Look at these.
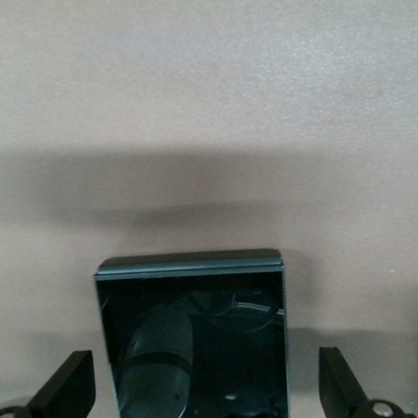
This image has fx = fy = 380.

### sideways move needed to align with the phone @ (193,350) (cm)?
left 0.4 cm

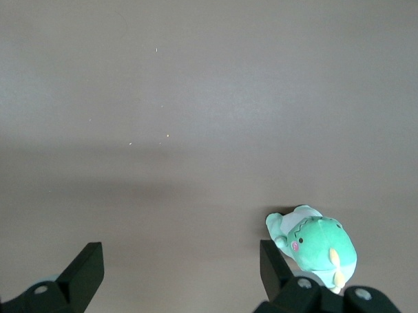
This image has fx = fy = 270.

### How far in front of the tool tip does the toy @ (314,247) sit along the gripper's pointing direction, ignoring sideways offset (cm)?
23.8 cm

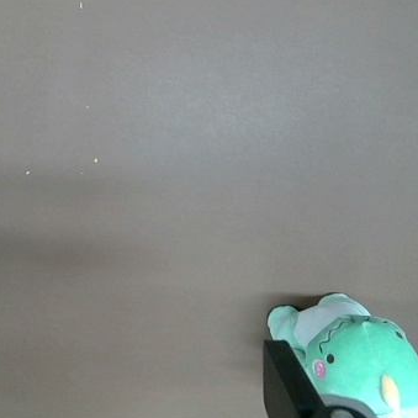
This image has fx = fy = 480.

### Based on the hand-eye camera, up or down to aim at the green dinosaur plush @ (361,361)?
down

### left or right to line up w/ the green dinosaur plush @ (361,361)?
right

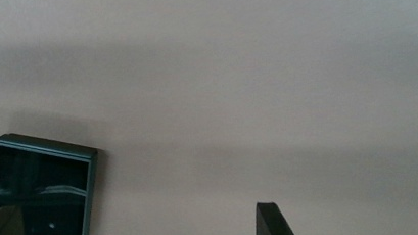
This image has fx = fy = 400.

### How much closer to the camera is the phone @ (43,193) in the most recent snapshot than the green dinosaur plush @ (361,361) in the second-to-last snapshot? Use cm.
14.2 cm

